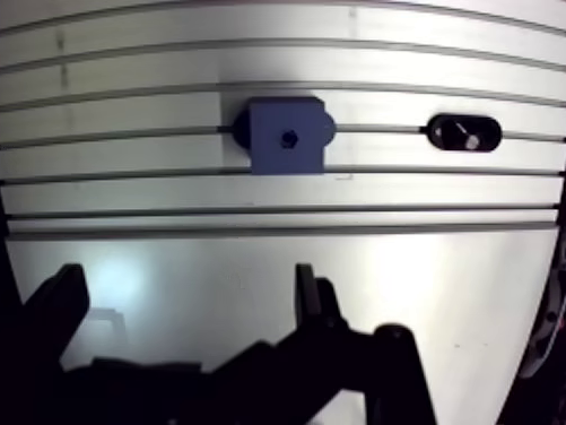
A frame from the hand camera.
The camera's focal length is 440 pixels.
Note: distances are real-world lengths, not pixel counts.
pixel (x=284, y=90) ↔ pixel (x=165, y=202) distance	19.6 centimeters
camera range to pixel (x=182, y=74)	46.6 centimeters
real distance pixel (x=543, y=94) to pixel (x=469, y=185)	16.9 centimeters
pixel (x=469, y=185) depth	53.1 centimeters
